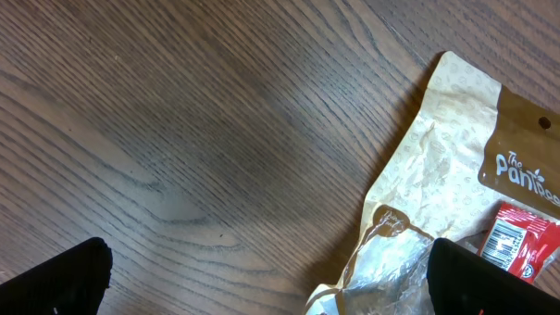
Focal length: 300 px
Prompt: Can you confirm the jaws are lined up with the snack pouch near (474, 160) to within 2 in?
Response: nope

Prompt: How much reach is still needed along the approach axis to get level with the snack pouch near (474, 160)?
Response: 7.8 cm

